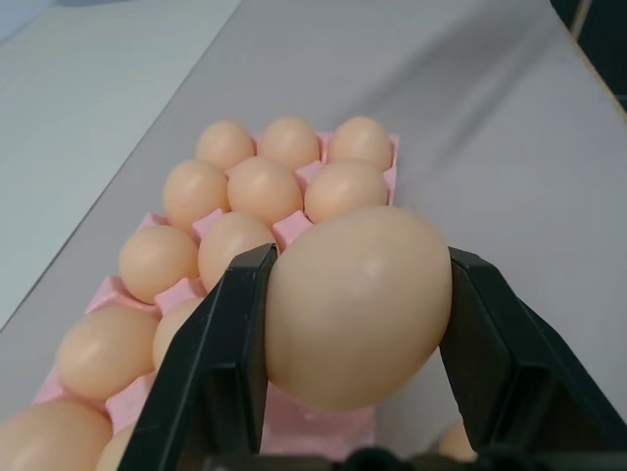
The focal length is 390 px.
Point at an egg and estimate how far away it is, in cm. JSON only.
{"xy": [358, 304], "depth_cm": 7.5}
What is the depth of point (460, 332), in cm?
7.8
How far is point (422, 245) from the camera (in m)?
0.082
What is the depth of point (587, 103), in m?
0.274
